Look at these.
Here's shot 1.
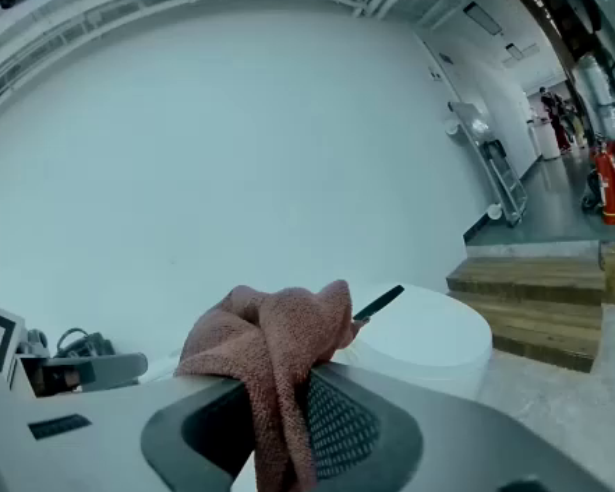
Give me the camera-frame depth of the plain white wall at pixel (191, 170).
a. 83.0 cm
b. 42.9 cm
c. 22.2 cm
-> a
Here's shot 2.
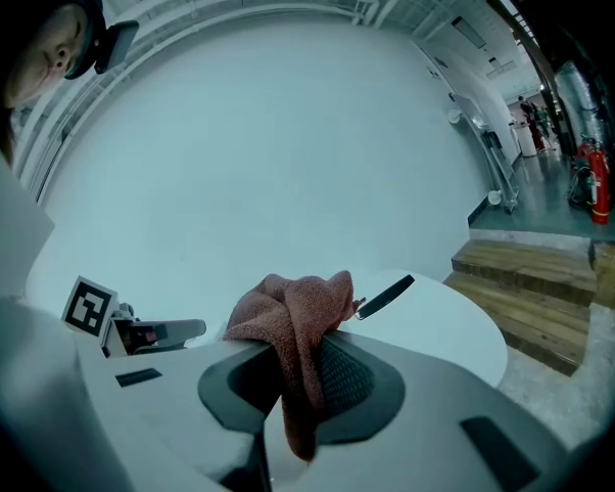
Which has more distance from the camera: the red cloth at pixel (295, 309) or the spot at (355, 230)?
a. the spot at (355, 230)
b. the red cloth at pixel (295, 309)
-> a
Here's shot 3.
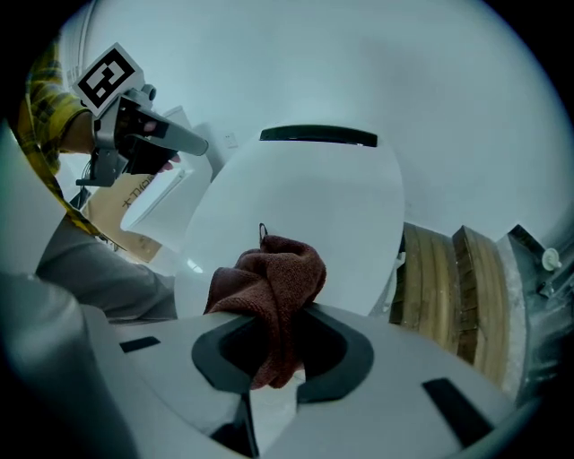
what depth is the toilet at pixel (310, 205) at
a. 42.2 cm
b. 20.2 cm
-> b
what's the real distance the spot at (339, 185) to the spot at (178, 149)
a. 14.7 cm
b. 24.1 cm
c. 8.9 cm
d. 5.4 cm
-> b
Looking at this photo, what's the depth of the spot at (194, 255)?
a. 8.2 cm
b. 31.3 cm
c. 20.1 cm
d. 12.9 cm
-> c
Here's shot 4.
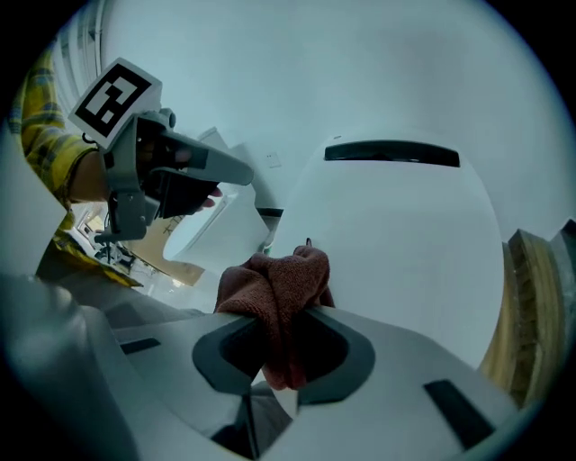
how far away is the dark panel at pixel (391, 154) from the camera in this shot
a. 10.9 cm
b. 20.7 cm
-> b
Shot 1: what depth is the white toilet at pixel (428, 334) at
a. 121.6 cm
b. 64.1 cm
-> b
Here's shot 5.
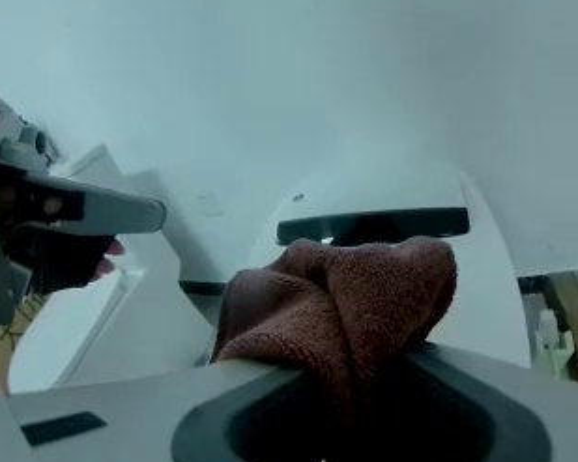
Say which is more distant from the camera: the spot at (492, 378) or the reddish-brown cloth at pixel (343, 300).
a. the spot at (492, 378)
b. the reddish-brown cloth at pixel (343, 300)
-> b
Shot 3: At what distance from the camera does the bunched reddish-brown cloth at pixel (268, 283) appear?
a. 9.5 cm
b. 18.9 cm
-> a
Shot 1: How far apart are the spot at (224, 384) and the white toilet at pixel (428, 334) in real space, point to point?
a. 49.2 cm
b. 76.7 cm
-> b
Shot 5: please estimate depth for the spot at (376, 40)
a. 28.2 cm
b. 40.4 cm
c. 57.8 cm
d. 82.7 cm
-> b
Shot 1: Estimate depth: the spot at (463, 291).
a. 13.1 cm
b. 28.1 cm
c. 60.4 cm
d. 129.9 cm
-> d
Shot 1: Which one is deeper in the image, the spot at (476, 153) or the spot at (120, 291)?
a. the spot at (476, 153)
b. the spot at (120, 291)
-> a
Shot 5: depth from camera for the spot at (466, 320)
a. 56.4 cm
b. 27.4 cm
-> b
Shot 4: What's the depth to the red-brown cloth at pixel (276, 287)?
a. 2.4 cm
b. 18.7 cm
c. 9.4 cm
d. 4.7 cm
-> c
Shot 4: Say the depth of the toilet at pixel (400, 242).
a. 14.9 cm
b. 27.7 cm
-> a
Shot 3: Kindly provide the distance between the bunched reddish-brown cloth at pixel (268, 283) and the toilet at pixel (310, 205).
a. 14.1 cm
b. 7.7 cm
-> a
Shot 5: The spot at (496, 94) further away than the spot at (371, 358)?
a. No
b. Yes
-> b
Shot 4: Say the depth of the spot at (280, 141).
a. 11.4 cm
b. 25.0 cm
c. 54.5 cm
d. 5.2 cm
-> c
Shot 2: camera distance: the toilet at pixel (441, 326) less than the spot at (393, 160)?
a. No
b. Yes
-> b
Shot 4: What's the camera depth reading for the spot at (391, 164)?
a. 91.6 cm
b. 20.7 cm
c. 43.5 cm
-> b
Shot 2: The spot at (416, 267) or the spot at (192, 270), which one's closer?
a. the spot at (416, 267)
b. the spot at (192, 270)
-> b
